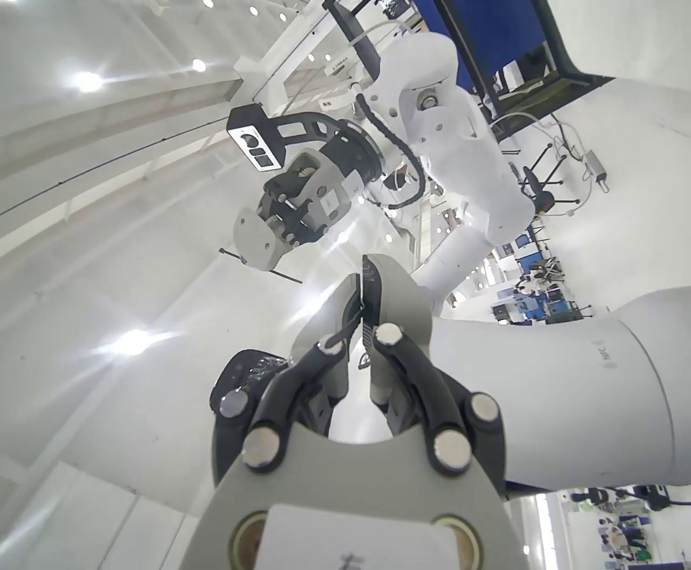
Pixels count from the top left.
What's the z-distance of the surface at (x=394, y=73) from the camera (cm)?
Around 22.6 centimeters.
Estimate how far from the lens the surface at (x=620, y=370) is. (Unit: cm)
Around 27.4 centimeters.
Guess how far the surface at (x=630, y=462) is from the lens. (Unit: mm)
Around 254 millimeters.
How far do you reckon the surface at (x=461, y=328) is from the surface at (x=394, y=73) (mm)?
Around 353 millimeters.
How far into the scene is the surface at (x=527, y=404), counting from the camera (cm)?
Around 29.8 centimeters.
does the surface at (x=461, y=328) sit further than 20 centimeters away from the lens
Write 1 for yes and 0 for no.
1
